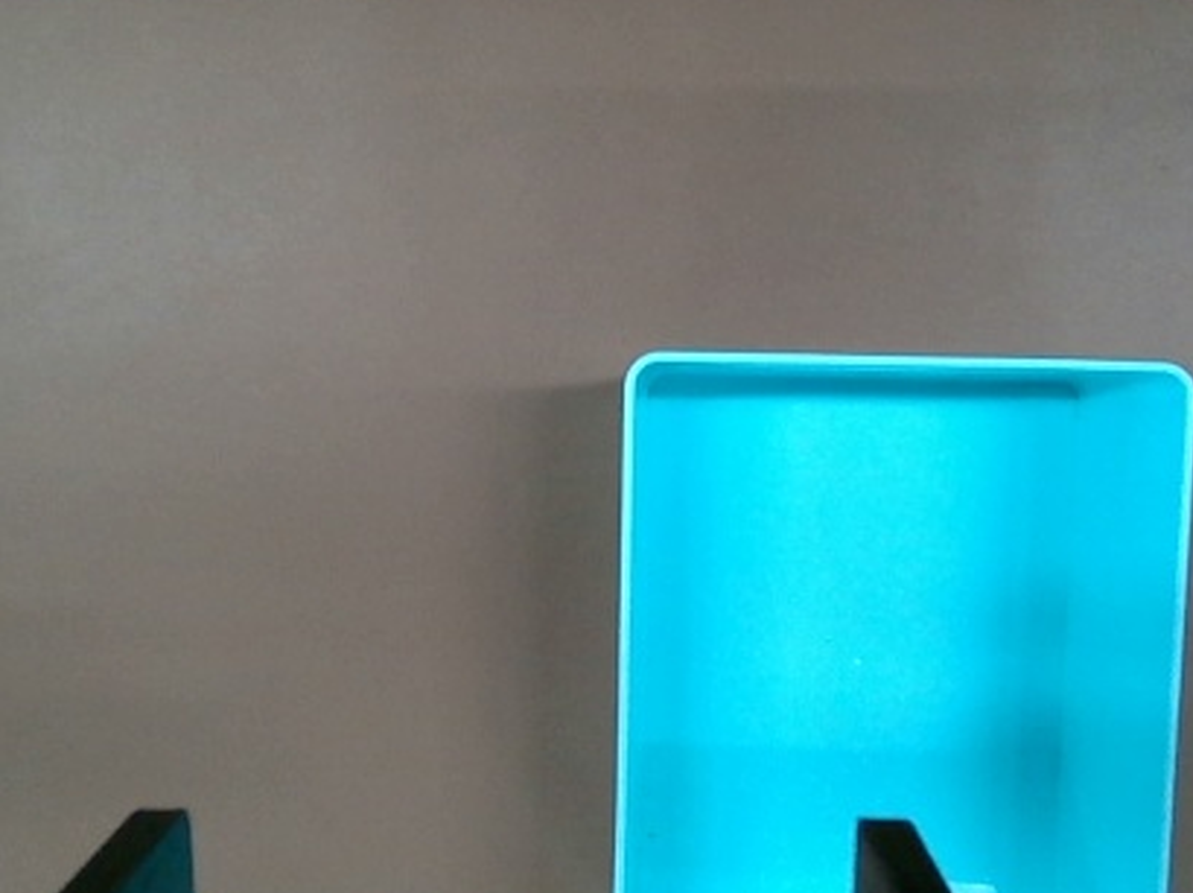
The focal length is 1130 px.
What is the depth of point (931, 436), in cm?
57.6
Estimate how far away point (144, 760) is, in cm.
59.7
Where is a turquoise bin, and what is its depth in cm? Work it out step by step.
Location: (902, 570)
Endpoints: (621, 711), (1175, 723)
Span in pixels = √((1175 − 621)² + (723 − 711)²) = 554 px
Actual span ≈ 26.4 cm
Depth = focal length × actual span / span in pixels = 1130 × 26.4 / 554 = 53.8 cm
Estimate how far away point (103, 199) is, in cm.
58.1
